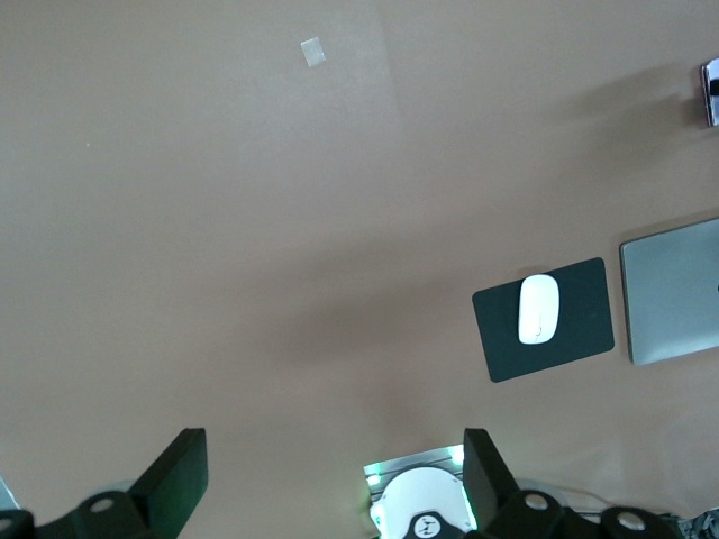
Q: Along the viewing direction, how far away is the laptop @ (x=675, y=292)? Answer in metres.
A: 0.671 m.
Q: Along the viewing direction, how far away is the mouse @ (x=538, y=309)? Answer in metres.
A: 0.657 m.
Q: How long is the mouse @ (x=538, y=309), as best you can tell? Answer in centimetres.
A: 10.9 cm.
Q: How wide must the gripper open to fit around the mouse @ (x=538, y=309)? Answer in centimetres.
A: 6.0 cm.
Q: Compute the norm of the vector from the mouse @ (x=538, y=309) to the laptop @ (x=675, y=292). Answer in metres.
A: 0.223 m.
